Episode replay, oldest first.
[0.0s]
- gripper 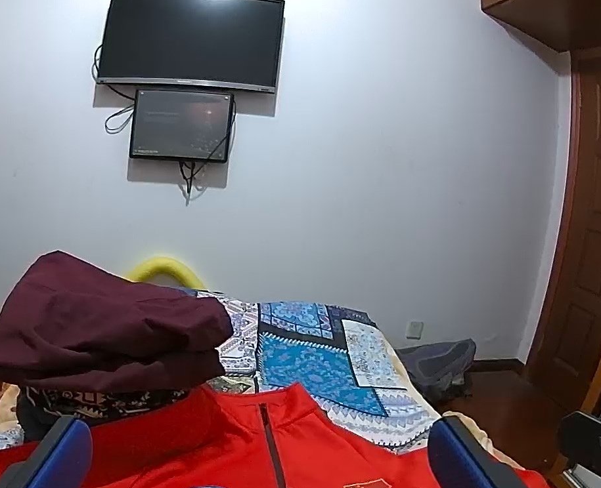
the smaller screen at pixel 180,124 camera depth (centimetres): 142
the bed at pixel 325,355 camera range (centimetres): 89
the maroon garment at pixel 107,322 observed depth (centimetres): 38
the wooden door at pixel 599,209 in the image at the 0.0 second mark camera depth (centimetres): 167
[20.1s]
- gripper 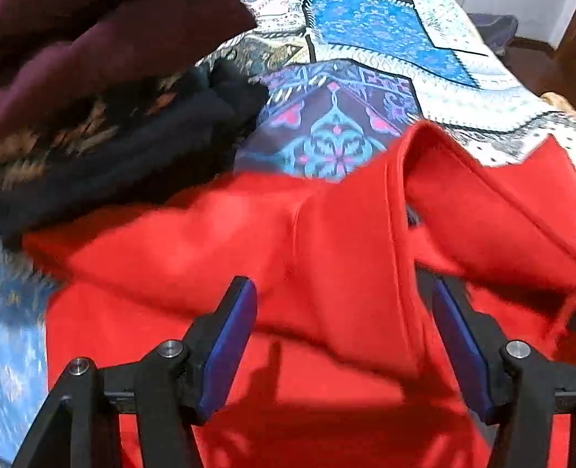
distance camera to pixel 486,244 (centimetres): 17
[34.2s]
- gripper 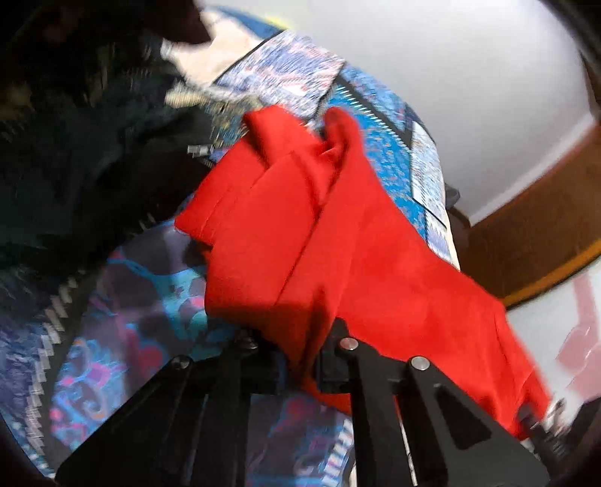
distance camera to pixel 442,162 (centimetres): 126
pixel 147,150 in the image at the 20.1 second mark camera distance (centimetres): 20
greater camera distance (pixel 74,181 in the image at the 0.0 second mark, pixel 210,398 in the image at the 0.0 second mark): pixel 74,181 in the image at the 0.0 second mark
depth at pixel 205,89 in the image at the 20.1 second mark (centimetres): 21
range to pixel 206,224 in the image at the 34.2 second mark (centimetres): 11
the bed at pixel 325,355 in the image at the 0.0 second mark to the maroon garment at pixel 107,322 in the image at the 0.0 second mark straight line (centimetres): 60
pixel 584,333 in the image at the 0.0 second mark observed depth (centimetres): 166
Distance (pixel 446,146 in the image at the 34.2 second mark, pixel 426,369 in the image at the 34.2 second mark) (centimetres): 154
